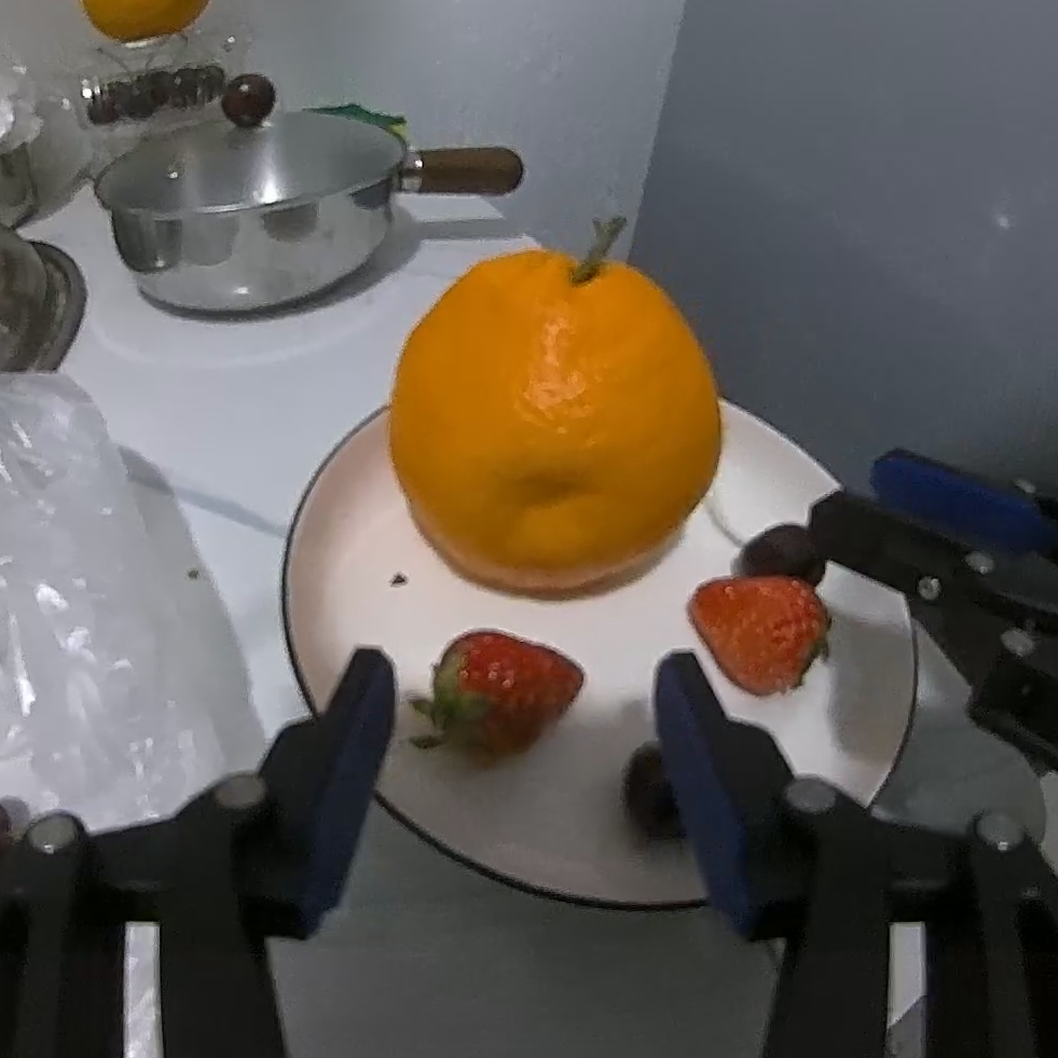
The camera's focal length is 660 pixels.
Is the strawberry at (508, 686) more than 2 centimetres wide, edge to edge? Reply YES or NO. YES.
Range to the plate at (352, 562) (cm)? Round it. Approximately 19 centimetres.
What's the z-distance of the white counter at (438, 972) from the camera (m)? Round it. Approximately 0.13 metres.
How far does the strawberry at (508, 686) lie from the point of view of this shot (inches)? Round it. Approximately 6 inches.
